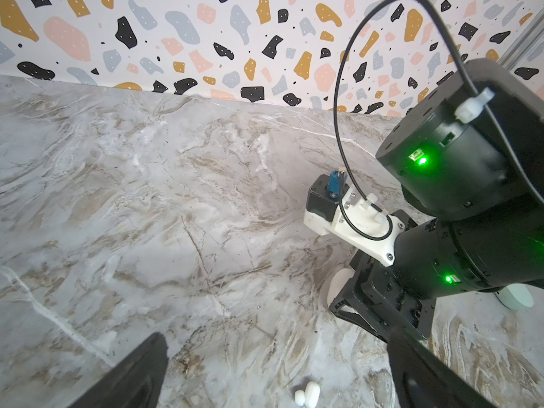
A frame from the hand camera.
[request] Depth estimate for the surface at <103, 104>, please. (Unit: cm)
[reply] about 41.9 cm
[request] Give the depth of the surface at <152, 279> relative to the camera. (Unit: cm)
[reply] about 26.2 cm
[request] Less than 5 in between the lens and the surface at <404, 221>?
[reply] no
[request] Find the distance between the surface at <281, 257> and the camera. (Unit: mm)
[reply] about 312 mm
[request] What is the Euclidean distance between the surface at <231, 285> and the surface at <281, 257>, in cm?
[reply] about 7.5 cm
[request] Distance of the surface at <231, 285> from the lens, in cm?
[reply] about 27.7 cm
